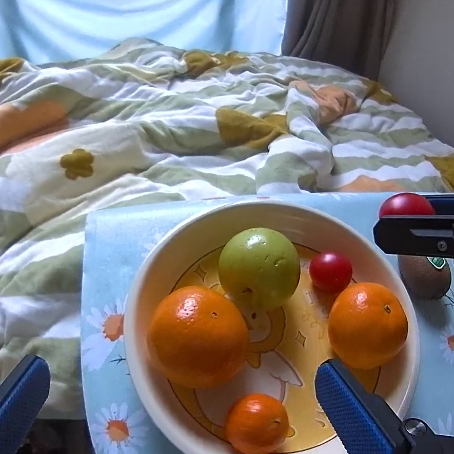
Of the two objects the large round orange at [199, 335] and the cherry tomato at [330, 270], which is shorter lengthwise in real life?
The cherry tomato.

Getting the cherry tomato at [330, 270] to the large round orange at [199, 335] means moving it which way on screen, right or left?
Left.

